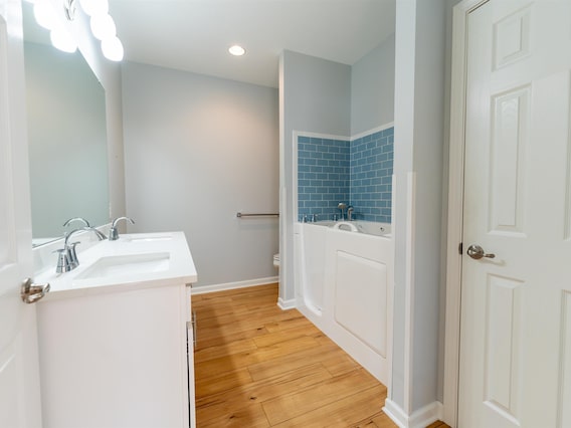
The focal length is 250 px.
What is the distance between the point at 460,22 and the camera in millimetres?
1142

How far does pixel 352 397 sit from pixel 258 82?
3271 millimetres

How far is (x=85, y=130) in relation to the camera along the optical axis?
1.52 meters

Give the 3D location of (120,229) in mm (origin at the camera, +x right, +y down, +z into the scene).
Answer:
(-1647, 156, 2511)

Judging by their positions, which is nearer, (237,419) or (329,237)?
(237,419)

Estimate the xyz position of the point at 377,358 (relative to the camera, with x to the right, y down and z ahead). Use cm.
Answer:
(58, 91, 156)

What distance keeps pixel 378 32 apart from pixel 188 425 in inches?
118

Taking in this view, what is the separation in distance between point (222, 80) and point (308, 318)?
2.85 meters

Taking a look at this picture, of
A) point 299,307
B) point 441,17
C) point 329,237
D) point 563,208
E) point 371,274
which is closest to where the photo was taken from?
point 563,208

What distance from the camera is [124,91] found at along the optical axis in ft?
8.66

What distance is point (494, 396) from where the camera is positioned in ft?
3.51

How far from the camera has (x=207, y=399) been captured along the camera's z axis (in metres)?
1.42

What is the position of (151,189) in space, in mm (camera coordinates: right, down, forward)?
(-1479, -272, 2774)

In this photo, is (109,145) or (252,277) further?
(252,277)

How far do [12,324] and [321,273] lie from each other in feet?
6.14

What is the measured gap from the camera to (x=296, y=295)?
2580 mm

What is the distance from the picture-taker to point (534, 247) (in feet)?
3.10

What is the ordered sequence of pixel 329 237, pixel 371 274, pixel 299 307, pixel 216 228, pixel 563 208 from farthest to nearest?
pixel 216 228 → pixel 299 307 → pixel 329 237 → pixel 371 274 → pixel 563 208

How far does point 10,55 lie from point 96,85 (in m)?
1.29

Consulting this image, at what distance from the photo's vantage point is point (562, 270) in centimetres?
87

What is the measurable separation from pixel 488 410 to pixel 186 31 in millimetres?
3244

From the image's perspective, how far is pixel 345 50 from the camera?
2.48m
